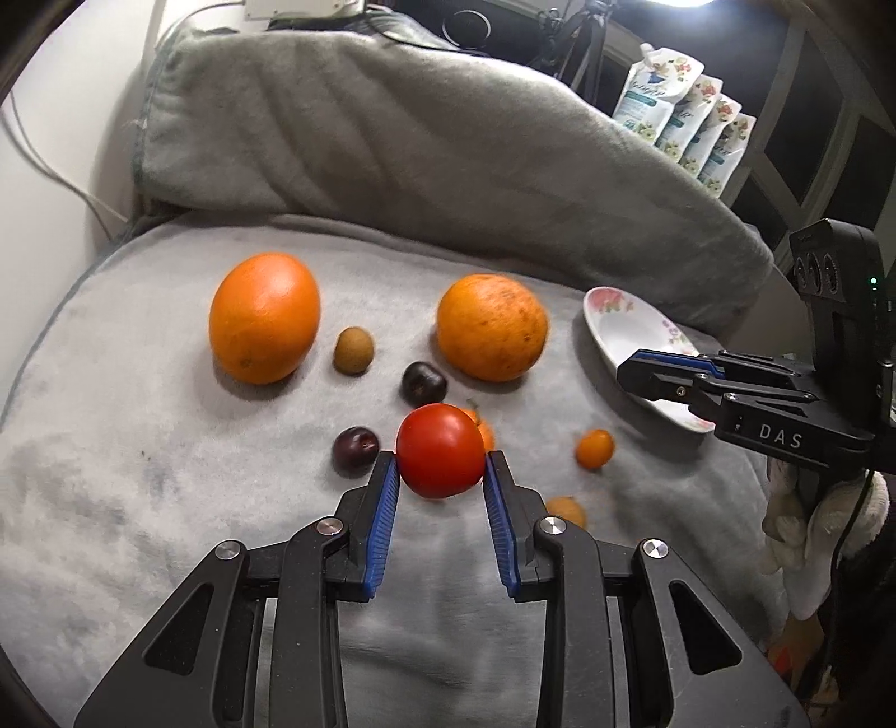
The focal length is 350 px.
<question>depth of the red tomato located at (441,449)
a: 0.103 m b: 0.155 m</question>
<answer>a: 0.103 m</answer>
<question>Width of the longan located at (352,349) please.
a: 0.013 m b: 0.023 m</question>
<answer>b: 0.023 m</answer>
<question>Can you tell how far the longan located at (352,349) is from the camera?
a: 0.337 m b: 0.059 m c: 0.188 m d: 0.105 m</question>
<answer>c: 0.188 m</answer>
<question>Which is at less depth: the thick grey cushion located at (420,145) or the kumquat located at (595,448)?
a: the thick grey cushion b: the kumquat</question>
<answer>b: the kumquat</answer>
